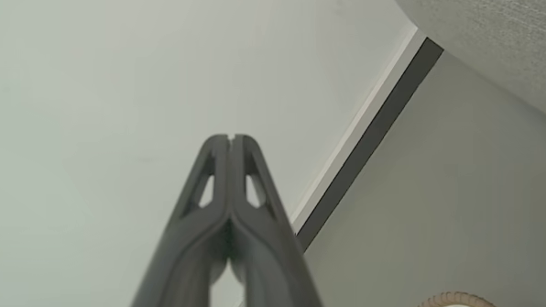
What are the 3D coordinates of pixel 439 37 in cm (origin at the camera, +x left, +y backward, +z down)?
(-13.3, -36.6, -9.4)

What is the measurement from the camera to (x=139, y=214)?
0.80 metres

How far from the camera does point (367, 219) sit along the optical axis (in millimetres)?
809

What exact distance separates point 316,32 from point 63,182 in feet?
1.59

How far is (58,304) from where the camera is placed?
0.88 m

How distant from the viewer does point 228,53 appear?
2.213 ft

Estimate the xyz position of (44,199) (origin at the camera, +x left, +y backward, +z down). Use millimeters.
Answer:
(393, -741, 79)

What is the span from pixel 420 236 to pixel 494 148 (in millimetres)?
168

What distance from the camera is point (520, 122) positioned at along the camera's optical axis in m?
0.60

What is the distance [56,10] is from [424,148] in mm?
593

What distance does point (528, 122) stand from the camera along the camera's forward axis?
0.59m

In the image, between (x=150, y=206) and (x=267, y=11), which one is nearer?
(x=267, y=11)

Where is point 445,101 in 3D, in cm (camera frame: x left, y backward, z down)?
(-27.1, -72.6, -8.4)

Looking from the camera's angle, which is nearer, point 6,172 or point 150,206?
point 6,172

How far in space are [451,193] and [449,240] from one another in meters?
0.07

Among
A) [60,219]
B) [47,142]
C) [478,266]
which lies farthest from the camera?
[60,219]

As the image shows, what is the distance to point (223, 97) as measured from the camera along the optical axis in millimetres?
714

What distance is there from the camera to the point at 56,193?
74.0cm

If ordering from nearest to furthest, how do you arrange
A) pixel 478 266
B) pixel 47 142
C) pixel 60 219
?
pixel 478 266 → pixel 47 142 → pixel 60 219

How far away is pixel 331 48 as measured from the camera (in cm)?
71.0

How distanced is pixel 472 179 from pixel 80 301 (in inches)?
29.74

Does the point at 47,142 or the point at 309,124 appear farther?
the point at 309,124

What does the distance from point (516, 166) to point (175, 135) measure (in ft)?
1.61
